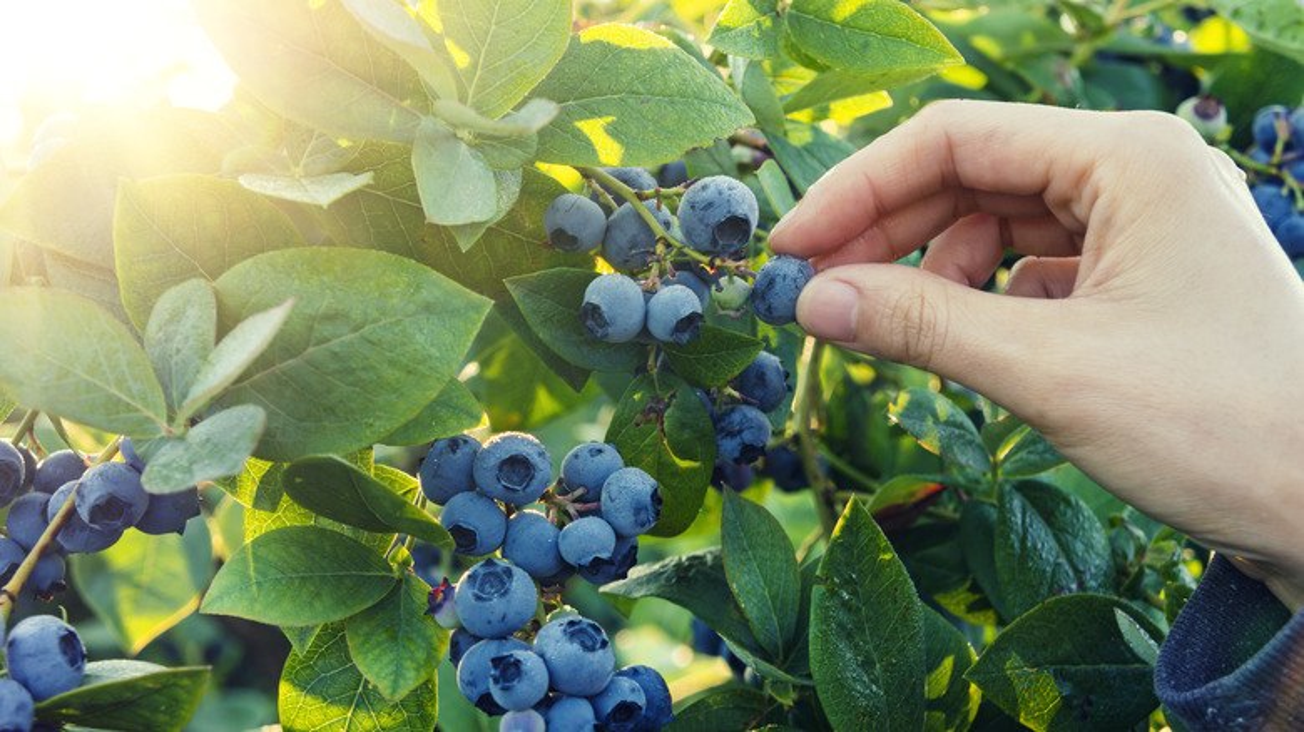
Input: Tell me how wide the cluster of blueberries at column 534, row 564 is. A rough figure will do. Tell me briefly.
Output: Probably around 2 in.
Input: From this vantage point, how far off is the blueberry at column 575, row 655? A rough figure will do. Tell me briefly.
Output: 10 in or so.
Input: Depth-wise, the cluster of blueberries at column 534, row 564 or the green leaf at column 346, row 345: which comes first? Tell me briefly.
Output: The green leaf, by the look of it.
Input: how long is the cluster of blueberries at column 534, row 564 actually, not in the image
A rough figure will do. Tell me briefly.
Output: It's about 3 in long.
